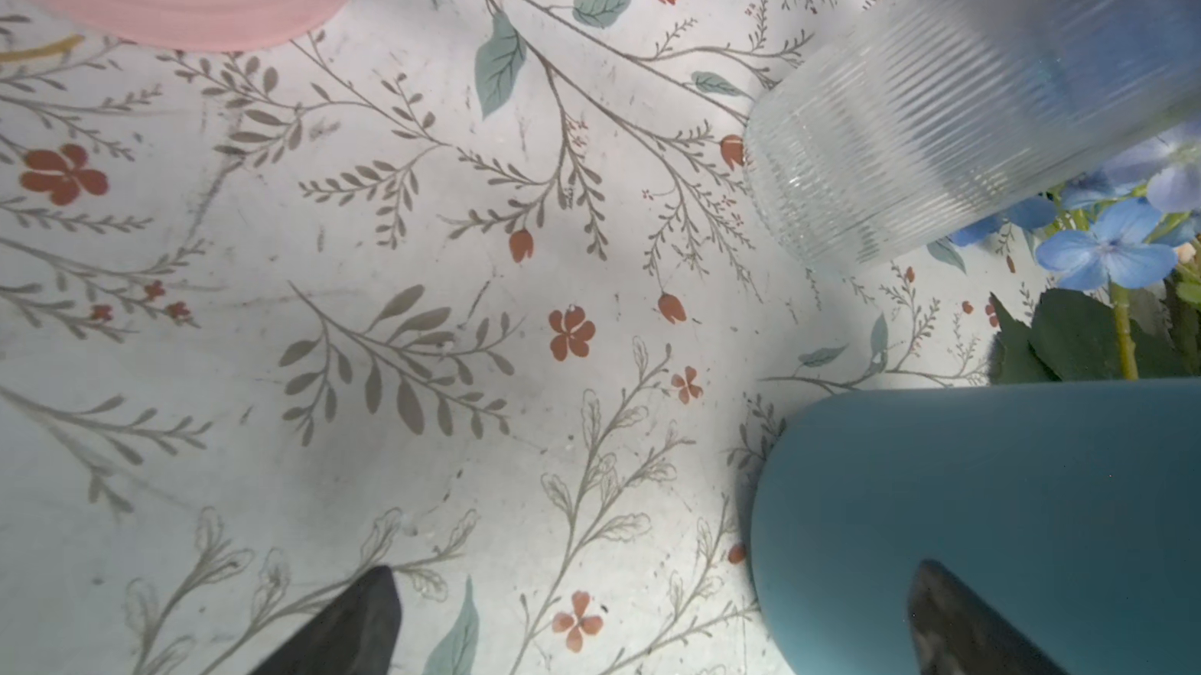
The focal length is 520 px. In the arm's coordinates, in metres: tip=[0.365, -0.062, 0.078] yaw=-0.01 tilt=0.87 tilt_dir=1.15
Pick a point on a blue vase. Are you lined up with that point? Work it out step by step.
Blue vase: at (1157, 519)
Where the gripper would land if lowered straight down: (548, 552)
Gap right in the image ~ 0.077 m
Gap up in the image ~ 0.013 m
Image right, in the arm's axes = (cos(yaw), sin(yaw)) = (cos(-0.01), sin(-0.01)) = (1.000, -0.010)
Image up, in the arm's axes = (-sin(yaw), cos(yaw)) = (0.010, 1.000)
Move = gap right * image right + gap up * image up = 0.077 * (1.000, -0.010) + 0.013 * (0.010, 1.000) = (0.077, 0.012) m
Target = tip + move = (0.365, -0.062) + (0.077, 0.012) = (0.442, -0.050) m
Length of the move = sqrt(0.077**2 + 0.012**2) = 0.078 m
Lined up (within 0.02 m)? 0.078 >= 0.02, so no
